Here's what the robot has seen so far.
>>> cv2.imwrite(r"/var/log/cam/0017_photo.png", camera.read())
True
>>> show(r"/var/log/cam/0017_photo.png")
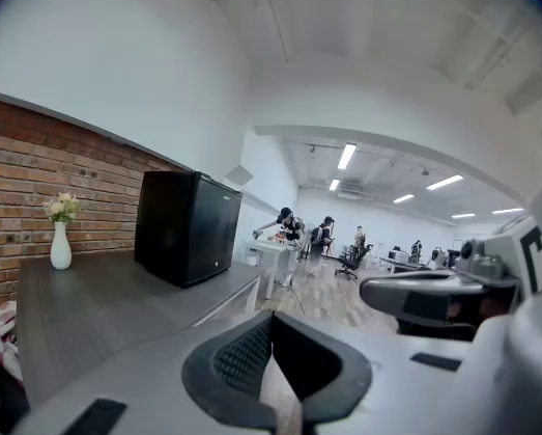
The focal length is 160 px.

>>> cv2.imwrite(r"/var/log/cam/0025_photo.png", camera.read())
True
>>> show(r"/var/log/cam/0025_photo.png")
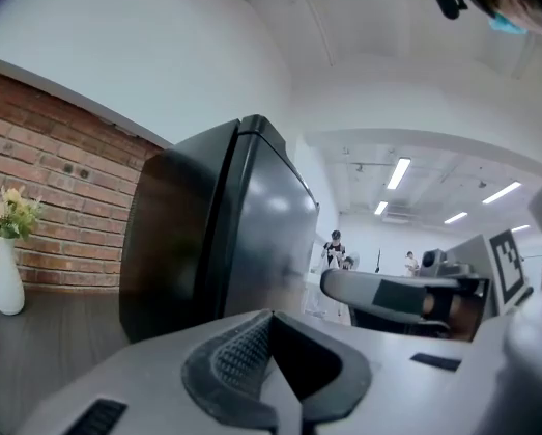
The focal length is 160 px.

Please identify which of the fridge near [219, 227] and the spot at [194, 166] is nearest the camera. The nearer one is the fridge near [219, 227].
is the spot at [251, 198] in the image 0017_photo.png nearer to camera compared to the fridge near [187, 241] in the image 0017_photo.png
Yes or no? No
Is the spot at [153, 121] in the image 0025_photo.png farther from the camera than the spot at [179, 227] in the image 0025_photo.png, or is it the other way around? Probably the spot at [153, 121] in the image 0025_photo.png.
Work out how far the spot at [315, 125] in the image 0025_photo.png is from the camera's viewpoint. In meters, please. Close to 1.39 m.
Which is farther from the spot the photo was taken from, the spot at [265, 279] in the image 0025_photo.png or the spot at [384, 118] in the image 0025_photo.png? Looks like the spot at [384, 118] in the image 0025_photo.png.
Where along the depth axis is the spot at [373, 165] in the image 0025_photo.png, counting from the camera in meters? The spot at [373, 165] in the image 0025_photo.png sits about 3.00 m away.
